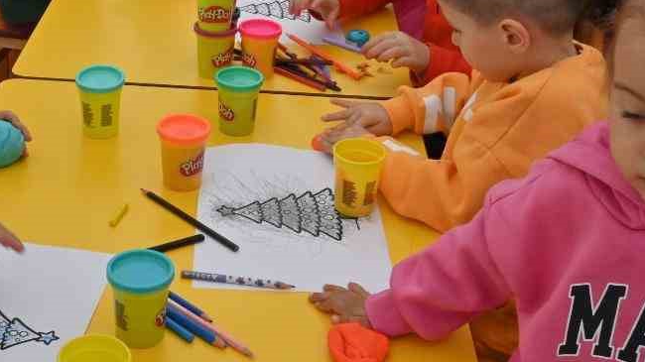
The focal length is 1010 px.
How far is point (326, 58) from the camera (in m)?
2.354
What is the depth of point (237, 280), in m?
1.493
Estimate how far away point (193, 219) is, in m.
1.629
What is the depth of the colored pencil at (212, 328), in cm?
136.9
